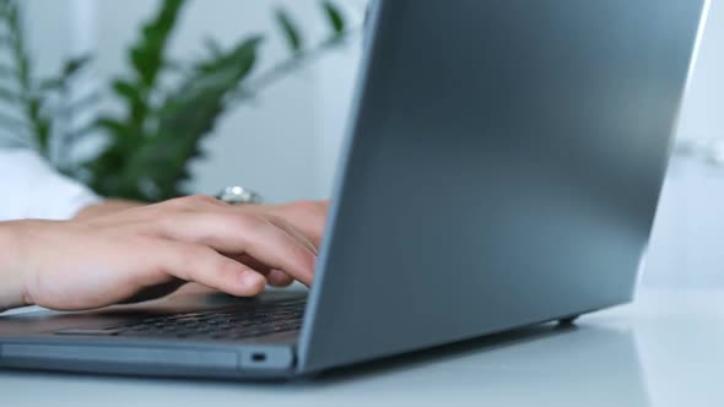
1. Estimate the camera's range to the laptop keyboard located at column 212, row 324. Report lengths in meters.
0.798 meters from the camera.
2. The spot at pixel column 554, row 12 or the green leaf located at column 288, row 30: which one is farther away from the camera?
That would be the green leaf located at column 288, row 30.
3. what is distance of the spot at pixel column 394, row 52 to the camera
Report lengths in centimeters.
The camera is 70.0 centimeters from the spot at pixel column 394, row 52.
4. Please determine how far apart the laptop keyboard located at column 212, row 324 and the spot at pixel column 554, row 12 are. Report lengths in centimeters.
Estimated: 25.2 centimeters.
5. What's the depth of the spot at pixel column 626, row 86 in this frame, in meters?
0.829 meters or so.
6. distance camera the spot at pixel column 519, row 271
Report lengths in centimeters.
Close to 78.6 centimeters.
